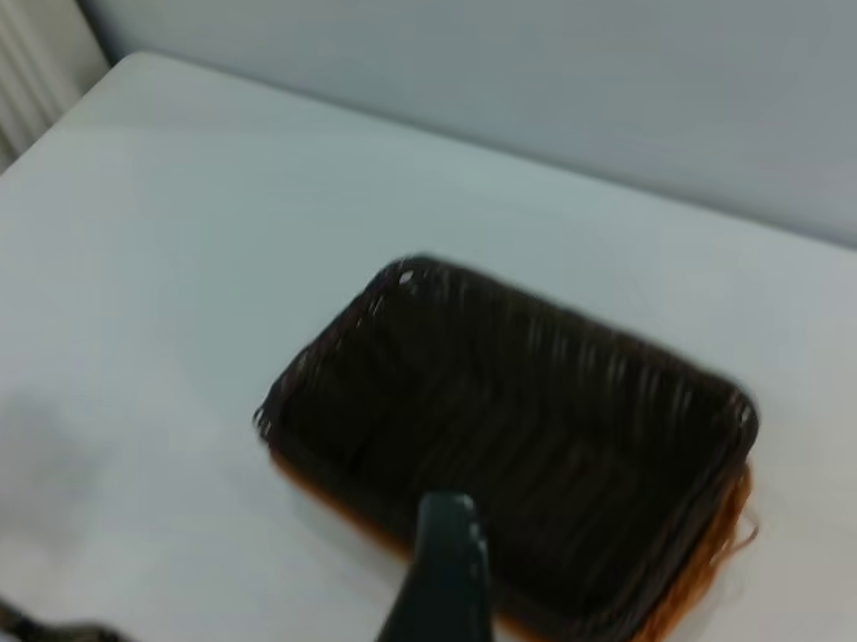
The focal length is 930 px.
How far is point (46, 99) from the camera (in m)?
1.178
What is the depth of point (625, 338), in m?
0.631
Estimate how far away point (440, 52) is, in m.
0.893
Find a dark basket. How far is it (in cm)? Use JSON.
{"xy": [596, 447], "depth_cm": 73.0}
